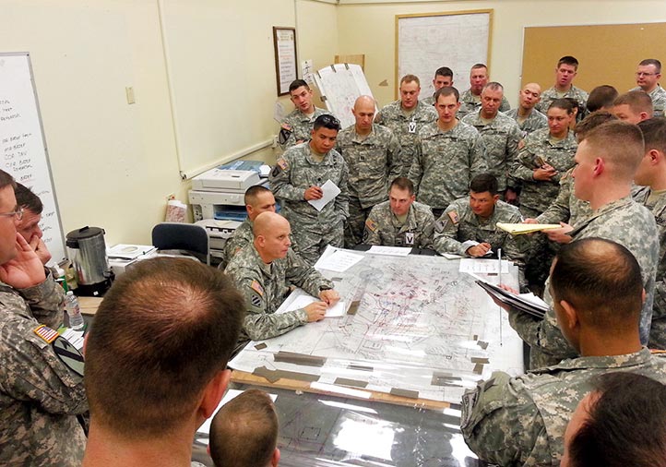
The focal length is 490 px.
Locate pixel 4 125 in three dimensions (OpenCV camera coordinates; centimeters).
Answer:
(-167, -55, 250)

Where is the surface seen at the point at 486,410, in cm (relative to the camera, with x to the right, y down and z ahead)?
(39, 45, 126)

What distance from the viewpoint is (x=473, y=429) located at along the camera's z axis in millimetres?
1290

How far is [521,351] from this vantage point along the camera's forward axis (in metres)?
1.98

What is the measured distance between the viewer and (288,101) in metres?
5.82

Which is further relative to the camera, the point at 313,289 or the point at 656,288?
the point at 313,289

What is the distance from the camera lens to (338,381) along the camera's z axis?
181cm

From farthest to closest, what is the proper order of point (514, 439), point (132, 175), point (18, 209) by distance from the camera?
point (132, 175)
point (18, 209)
point (514, 439)

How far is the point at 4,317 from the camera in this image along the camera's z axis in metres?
1.21

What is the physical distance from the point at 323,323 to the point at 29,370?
1270 millimetres

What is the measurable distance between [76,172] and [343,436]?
94.2 inches

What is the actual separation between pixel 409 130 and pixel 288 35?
6.62 feet

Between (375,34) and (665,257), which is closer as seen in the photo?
(665,257)

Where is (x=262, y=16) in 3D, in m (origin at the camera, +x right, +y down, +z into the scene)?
(-0.73, -2.26, 5.11)

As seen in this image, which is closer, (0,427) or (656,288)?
(0,427)

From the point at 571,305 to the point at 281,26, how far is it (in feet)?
16.7

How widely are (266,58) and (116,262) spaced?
121 inches

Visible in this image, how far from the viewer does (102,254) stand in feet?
9.43

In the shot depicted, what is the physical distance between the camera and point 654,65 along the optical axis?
16.8ft

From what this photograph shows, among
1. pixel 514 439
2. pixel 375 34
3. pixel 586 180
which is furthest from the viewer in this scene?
pixel 375 34

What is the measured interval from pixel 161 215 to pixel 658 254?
3.27 m

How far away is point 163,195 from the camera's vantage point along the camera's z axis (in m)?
3.83

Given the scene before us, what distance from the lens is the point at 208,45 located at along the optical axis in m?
4.24
